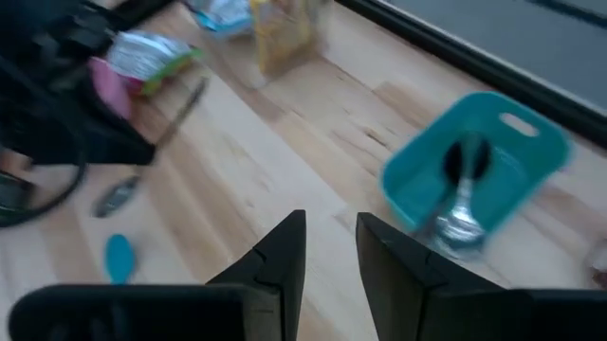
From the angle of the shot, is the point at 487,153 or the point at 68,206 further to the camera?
the point at 68,206

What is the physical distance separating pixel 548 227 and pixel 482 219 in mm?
59

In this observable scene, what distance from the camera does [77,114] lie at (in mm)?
207

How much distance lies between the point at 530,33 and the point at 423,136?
0.29 meters

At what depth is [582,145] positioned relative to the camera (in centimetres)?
31.6

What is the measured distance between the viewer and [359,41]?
445mm

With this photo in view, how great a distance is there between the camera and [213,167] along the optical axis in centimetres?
39.0

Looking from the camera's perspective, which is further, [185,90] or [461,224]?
[185,90]

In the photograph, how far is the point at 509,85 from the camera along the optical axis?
13.77 inches

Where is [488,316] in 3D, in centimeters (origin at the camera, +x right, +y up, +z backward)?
(2.5, -1.9, -4.1)

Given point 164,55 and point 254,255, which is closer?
point 254,255

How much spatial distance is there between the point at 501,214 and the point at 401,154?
0.10 metres

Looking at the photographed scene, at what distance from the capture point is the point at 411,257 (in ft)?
0.23

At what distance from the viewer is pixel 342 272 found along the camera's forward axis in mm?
302

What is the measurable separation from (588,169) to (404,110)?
191mm

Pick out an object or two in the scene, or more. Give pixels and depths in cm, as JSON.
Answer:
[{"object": "metal spoon", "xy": [459, 213], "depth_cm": 25.2}, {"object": "thin dark spoon", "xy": [118, 196], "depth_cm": 39.5}]

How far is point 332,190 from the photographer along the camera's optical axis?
1.133ft

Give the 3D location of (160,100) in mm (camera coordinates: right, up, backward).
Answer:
(-217, 109, -464)
